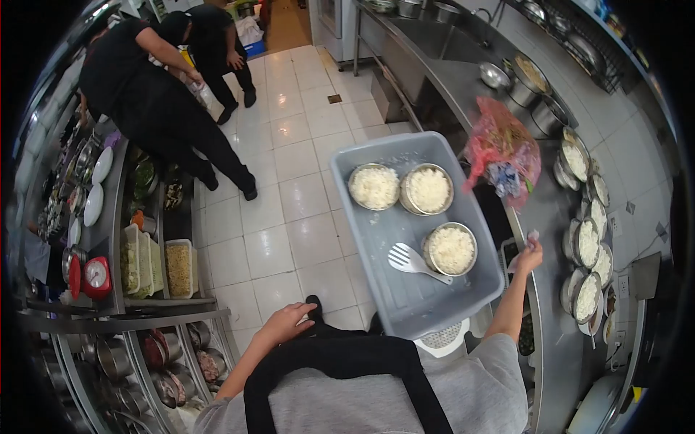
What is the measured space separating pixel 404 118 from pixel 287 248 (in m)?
1.23

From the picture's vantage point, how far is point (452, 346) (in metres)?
0.80

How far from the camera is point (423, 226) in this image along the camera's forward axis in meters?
0.79

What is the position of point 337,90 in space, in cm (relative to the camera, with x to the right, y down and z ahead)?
(-8.7, -116.7, 166.2)

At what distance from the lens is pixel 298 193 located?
1.39 metres

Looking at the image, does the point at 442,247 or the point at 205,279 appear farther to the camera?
the point at 205,279

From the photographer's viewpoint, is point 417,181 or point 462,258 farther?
point 417,181

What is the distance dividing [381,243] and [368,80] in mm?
1609

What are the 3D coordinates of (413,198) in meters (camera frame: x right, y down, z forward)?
(0.213, -0.089, 0.697)

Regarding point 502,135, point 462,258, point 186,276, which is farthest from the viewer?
point 186,276

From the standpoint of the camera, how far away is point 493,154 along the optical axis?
1.643 feet

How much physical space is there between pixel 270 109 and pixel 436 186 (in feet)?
5.05

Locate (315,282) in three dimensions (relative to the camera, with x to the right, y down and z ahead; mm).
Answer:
(-191, 334, 1273)

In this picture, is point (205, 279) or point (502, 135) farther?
point (205, 279)

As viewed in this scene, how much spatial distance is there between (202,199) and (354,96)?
1.45 metres

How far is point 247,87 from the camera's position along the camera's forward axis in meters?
1.53

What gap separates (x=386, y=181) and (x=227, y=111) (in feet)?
5.29

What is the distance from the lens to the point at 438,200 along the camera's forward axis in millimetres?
697

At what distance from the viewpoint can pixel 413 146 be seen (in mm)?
738

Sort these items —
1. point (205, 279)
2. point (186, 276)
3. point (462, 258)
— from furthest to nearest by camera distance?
point (205, 279)
point (186, 276)
point (462, 258)

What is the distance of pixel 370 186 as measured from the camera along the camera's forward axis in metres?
0.72

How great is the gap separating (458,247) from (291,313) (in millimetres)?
525

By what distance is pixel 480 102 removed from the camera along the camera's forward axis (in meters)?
0.60
